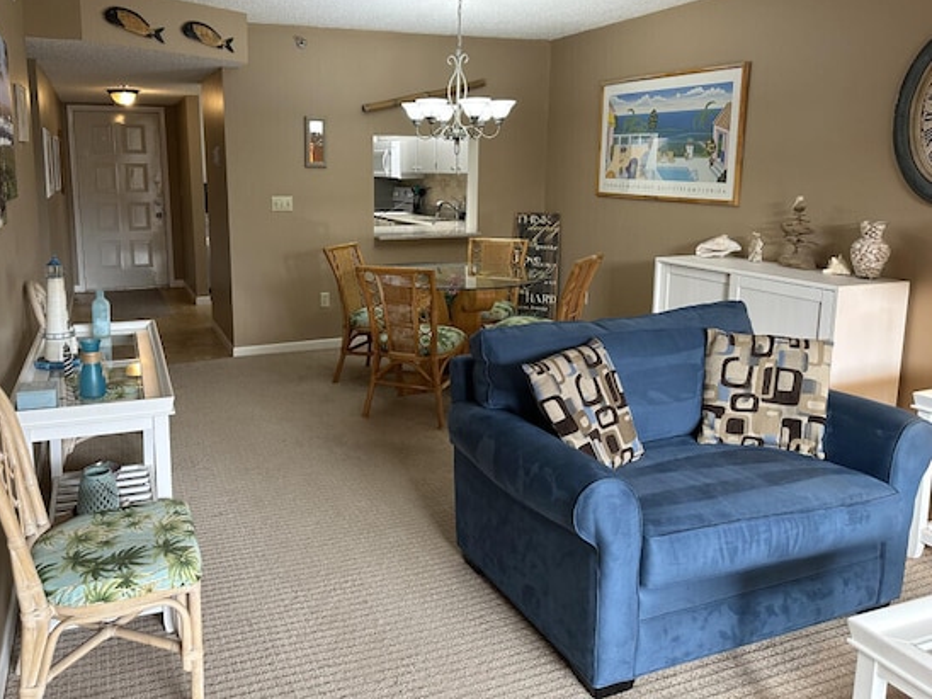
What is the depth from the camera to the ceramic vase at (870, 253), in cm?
362.9
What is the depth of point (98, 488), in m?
2.26
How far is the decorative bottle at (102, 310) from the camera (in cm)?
285.4
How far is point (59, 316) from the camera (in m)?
2.70
